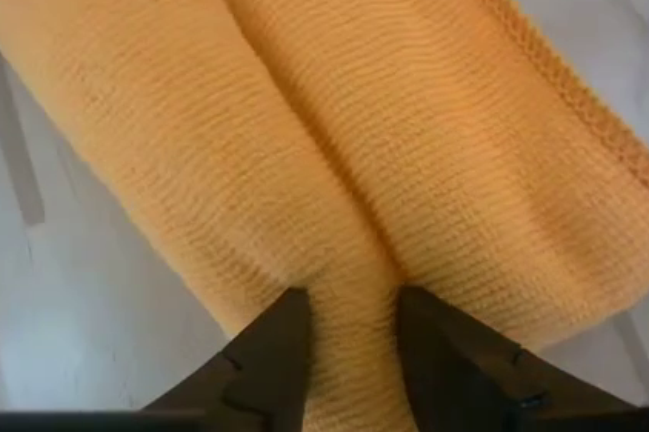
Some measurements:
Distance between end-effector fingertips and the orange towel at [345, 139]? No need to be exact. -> 4 centimeters
